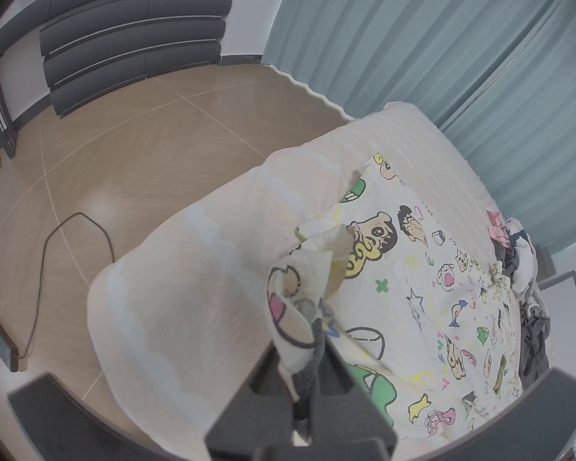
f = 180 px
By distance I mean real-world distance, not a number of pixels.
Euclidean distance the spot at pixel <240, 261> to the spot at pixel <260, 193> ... 6.6 centimeters
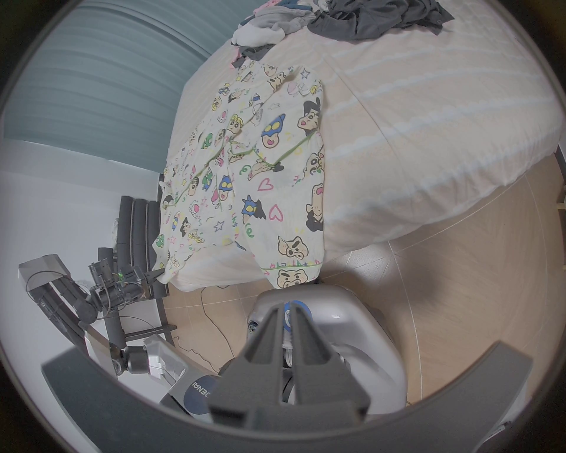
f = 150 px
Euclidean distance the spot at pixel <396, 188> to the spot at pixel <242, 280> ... 32.0 centimeters
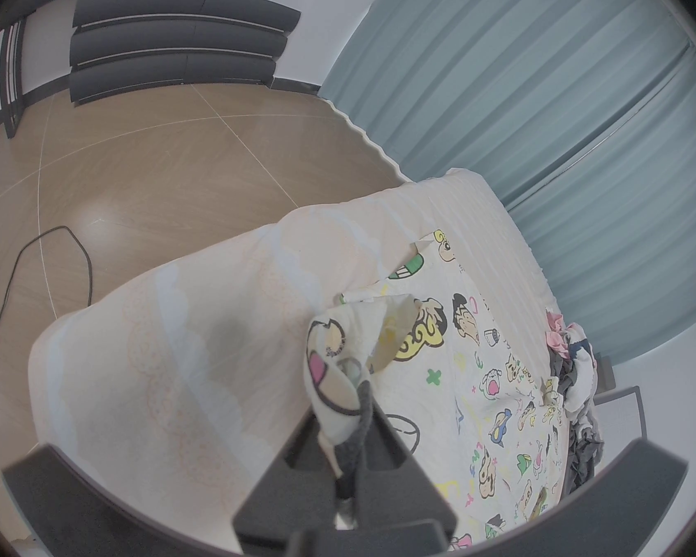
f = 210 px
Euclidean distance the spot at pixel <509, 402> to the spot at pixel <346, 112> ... 193.3 centimeters
